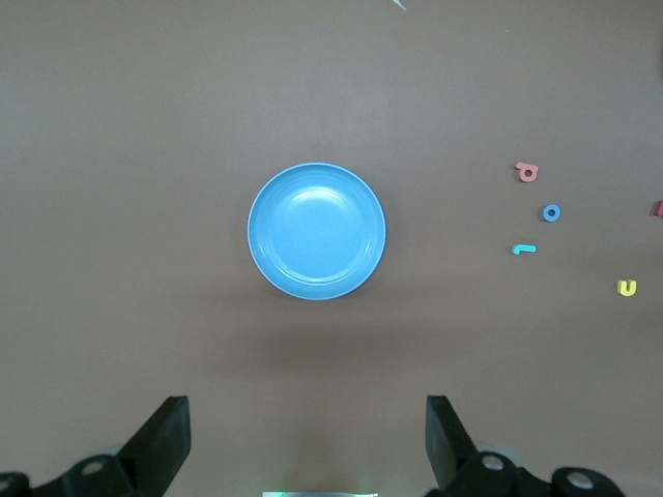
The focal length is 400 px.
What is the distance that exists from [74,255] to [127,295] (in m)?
0.100

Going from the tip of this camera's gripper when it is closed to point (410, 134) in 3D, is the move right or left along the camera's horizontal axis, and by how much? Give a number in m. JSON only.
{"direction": "right", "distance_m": 0.120}

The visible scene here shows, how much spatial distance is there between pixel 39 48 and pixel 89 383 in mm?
505

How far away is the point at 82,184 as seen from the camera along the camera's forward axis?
1.937 ft

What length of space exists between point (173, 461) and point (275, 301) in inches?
18.93

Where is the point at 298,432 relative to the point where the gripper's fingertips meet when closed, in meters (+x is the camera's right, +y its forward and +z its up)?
(-0.048, 0.486, -0.230)

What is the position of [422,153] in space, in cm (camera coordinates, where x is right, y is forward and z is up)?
(12.7, 58.1, 14.4)

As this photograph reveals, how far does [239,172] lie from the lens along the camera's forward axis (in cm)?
58.7

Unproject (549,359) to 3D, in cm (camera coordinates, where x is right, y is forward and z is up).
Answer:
(33.9, 62.9, -16.9)

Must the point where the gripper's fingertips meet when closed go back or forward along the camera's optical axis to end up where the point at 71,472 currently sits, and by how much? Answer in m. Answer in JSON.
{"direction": "back", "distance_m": 0.065}

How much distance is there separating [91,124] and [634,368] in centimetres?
90.8

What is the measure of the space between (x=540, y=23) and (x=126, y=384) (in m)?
0.820

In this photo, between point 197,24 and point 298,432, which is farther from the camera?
point 298,432

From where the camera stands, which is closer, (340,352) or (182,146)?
(182,146)

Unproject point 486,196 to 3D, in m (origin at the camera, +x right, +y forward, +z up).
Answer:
(0.223, 0.590, 0.084)

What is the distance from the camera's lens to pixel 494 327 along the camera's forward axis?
0.621 meters

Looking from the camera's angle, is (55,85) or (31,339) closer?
(55,85)

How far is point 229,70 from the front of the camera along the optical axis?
0.565 m

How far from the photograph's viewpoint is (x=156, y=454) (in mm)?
123

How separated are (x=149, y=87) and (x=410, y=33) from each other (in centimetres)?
37.6

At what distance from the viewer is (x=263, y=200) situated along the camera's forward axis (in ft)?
1.888

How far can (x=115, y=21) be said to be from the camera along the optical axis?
1.820 feet

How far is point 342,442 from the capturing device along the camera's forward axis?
653 millimetres

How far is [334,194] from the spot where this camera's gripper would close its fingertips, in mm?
445

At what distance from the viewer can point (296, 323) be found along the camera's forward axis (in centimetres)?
62.2
